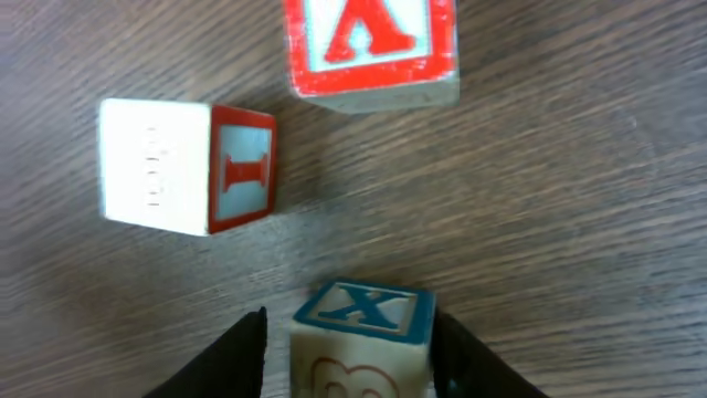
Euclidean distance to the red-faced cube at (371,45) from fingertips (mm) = 69
